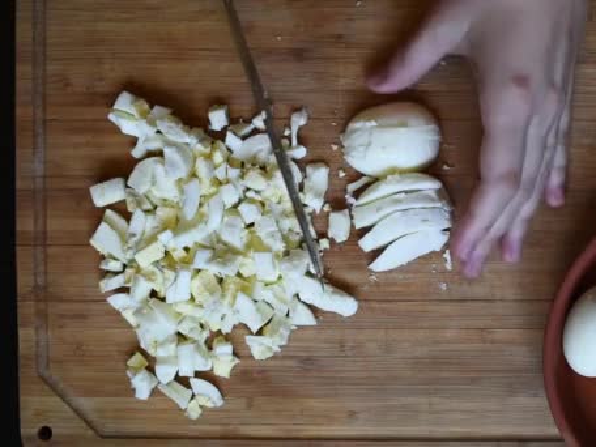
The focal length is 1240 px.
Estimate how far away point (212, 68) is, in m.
0.71
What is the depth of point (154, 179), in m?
0.70
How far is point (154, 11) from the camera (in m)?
0.71
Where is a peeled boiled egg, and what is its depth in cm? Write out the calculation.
Position in the image: (391, 139)
Opposite edges: (345, 147), (439, 131)
Size in pixels = √((439 − 345)² + (147 − 131)²) = 95 px
True size ≈ 5.3 cm
Distance = focal length × true size / size in pixels = 1240 × 5.3 / 95 = 69.2 cm
